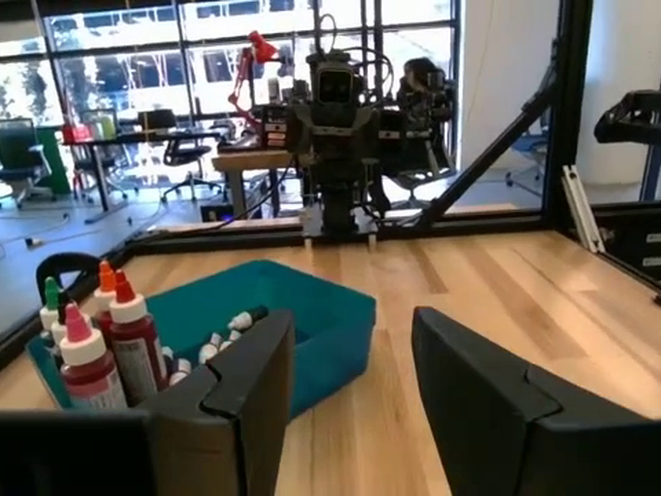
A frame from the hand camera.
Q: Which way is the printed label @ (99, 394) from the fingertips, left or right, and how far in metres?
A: Around 0.161 m to the left.
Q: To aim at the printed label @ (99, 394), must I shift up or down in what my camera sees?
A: Head down to aim at the printed label @ (99, 394).
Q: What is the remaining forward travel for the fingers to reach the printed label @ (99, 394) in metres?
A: Roughly 0.159 m ahead of the tips.
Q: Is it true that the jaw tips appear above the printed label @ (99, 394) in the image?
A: Yes.
